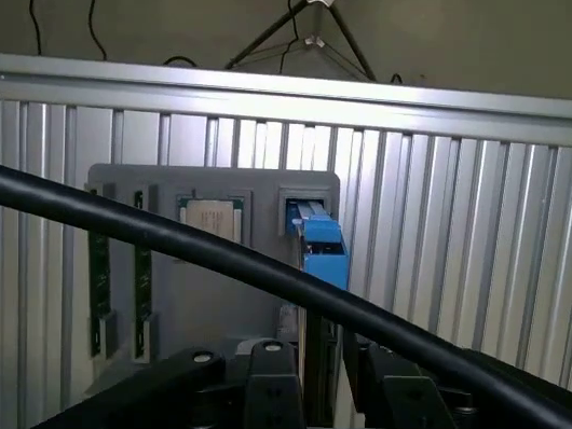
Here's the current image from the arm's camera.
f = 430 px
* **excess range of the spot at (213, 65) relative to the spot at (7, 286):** 788 millimeters
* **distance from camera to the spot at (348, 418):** 379 millimeters
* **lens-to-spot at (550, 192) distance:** 350 millimeters
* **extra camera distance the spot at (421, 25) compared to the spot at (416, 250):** 811 millimeters
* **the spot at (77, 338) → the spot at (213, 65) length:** 941 millimeters
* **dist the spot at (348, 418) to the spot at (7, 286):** 323 millimeters
